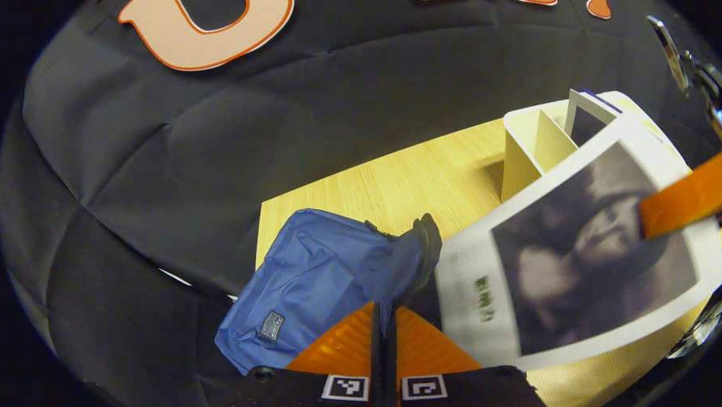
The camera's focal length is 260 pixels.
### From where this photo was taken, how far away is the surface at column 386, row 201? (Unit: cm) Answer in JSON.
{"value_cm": 51.7}

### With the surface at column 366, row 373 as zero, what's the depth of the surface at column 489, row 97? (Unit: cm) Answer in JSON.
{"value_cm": 43.3}

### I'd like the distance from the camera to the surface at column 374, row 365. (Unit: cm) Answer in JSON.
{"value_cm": 7.8}

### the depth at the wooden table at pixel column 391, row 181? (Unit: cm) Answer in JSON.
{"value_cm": 55.1}

